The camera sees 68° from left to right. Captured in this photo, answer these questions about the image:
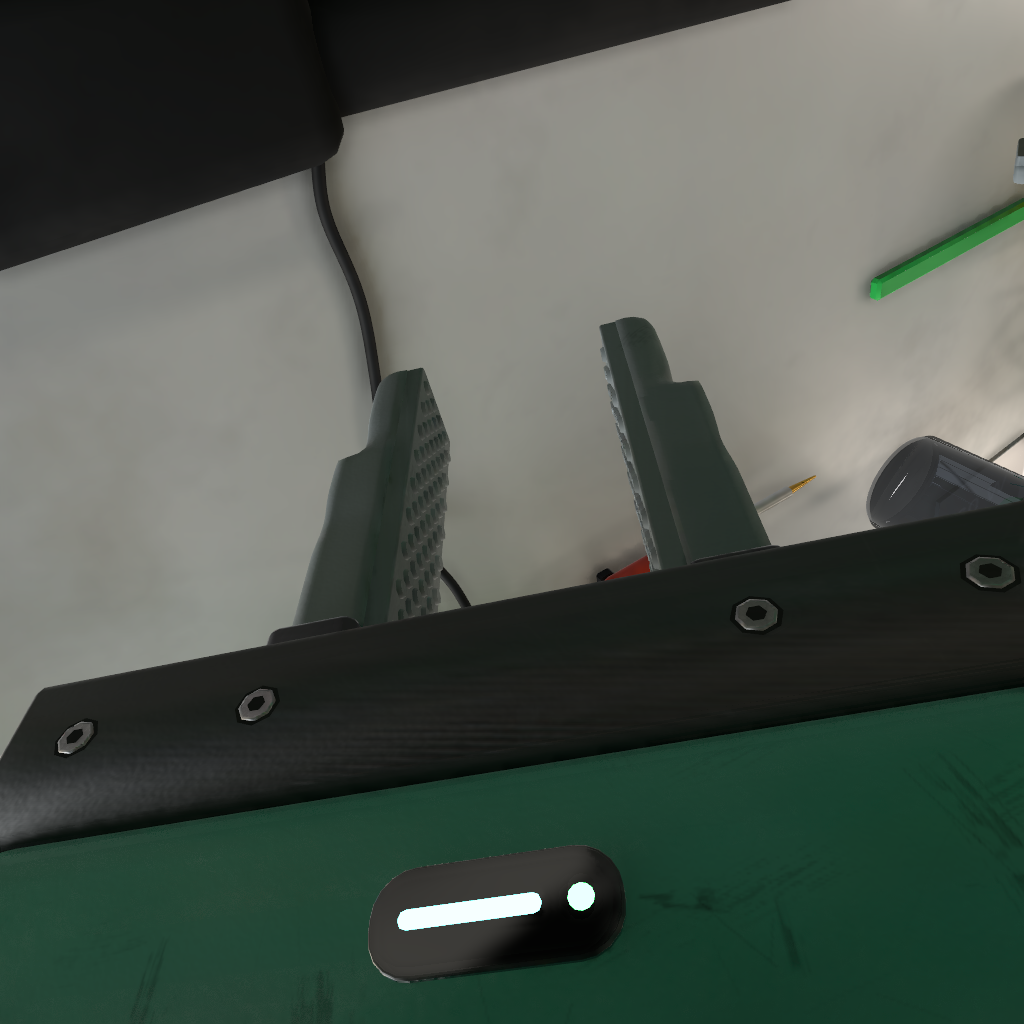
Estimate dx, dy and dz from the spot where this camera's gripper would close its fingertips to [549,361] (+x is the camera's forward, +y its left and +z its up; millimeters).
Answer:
(214, -17, 47)

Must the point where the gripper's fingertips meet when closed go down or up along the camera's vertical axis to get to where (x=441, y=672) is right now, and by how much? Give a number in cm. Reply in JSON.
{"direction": "down", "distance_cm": 4.3}

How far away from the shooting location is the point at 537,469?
0.407 meters

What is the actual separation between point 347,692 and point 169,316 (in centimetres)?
24.6

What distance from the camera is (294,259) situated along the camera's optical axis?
291 millimetres

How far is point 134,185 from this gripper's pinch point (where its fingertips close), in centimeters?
14.9

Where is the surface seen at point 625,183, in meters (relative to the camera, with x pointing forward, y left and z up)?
(0.349, -0.052, 0.151)

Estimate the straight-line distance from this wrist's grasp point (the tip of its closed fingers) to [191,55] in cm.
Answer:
15.1

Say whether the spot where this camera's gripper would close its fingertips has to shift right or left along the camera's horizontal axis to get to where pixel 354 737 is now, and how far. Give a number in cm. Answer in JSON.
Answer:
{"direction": "left", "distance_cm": 1.7}

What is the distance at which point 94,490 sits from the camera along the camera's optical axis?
0.965 ft

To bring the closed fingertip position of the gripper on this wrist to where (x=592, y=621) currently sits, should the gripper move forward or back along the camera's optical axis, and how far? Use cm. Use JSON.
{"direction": "back", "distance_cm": 8.7}

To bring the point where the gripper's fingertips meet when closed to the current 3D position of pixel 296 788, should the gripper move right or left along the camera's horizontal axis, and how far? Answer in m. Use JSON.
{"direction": "left", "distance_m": 0.021}

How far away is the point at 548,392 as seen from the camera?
385mm

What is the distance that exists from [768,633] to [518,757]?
25mm

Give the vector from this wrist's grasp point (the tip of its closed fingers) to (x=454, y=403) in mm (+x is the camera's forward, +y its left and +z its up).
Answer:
(197, 29, 24)

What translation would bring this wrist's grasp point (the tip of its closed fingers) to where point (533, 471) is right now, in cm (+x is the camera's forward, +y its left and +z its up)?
(24.4, -1.0, -0.5)

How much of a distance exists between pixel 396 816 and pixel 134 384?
26.5 cm

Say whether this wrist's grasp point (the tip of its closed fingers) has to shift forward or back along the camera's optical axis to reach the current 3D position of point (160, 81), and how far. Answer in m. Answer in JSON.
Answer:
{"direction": "forward", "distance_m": 0.056}

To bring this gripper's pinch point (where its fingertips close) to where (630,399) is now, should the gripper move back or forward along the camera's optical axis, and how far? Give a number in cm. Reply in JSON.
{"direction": "back", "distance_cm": 3.3}

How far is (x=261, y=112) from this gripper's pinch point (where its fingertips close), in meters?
0.144
